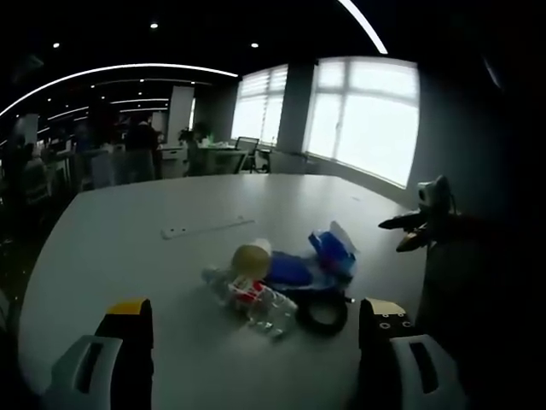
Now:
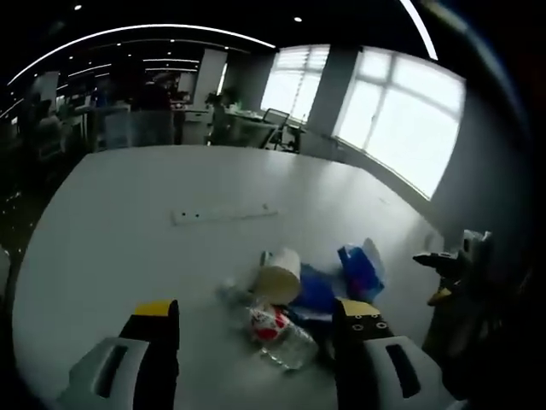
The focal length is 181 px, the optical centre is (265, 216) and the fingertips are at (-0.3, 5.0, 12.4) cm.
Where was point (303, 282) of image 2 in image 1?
[278, 263]
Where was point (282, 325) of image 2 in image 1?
[260, 289]
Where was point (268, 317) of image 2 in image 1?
[246, 284]
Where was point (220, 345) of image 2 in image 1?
[209, 319]
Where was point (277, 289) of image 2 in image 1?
[253, 268]
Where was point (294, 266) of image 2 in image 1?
[265, 247]
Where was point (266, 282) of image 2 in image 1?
[243, 260]
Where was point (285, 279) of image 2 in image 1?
[258, 254]
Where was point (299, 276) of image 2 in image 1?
[270, 253]
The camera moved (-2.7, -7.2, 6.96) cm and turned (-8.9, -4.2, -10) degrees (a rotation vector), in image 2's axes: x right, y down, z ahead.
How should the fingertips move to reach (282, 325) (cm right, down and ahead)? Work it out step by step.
In image 1: (260, 289)
Lens distortion: too large to triangulate
Depth by eye ≈ 21.3 cm
Right of the camera ≈ 2.4 cm
Down from the camera ≈ 14.8 cm
Offset = (right, down, depth) - fingertips = (2.4, 14.8, 21.3) - (-0.3, 5.0, 12.4) = (2.7, 9.8, 8.9) cm
Is that point where the fingertips would close? no
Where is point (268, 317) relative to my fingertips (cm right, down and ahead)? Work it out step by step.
In image 1: (246, 284)
Lens distortion: too large to triangulate
Depth by eye ≈ 21.8 cm
Right of the camera ≈ 0.4 cm
Down from the camera ≈ 13.7 cm
Offset = (right, down, depth) - fingertips = (0.4, 13.7, 21.8) - (-0.3, 5.0, 12.4) = (0.7, 8.7, 9.4) cm
Is that point where the fingertips would close? no
